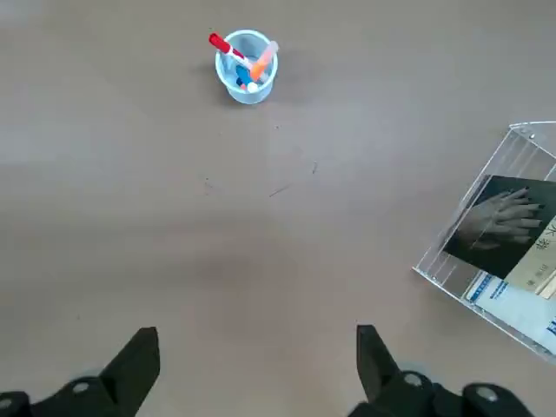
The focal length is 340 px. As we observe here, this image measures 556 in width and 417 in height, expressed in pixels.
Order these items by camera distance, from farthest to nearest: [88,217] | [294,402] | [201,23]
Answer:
[294,402] > [88,217] > [201,23]

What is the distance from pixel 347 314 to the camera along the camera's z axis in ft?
2.100

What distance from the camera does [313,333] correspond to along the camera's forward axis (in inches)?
25.34

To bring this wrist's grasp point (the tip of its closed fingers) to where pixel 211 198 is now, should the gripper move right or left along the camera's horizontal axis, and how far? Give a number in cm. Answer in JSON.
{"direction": "left", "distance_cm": 11.4}

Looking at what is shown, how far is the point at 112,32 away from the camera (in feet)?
1.876

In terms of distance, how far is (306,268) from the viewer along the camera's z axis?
628 mm

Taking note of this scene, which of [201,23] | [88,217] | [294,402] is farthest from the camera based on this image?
[294,402]

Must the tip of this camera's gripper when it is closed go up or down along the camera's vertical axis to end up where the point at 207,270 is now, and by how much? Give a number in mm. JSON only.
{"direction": "down", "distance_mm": 58}

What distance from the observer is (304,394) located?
66.0cm

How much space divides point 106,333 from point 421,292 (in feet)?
1.984

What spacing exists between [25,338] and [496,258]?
2.747 feet

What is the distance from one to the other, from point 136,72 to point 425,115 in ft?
1.682

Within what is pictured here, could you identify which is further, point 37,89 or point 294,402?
point 294,402

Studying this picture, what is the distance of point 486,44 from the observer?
0.582 meters

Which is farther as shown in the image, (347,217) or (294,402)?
(294,402)

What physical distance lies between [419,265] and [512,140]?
0.922ft

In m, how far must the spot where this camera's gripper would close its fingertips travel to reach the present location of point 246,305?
0.498

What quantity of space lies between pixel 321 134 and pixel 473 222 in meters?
0.309

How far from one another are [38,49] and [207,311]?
0.547 meters

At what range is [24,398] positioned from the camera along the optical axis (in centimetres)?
11.8

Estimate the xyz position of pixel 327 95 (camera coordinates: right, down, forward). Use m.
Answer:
(0.084, -0.201, 0.590)

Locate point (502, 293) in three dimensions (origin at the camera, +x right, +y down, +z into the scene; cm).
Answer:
(34.0, 12.7, 50.7)

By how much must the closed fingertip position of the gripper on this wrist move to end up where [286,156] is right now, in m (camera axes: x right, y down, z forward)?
(0.021, -0.150, 0.447)

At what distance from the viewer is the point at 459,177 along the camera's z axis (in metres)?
0.612

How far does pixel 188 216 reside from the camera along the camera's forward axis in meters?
0.612

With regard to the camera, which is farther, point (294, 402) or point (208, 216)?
point (294, 402)

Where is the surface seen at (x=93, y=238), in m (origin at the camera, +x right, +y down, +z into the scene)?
(-0.341, 0.052, 0.613)
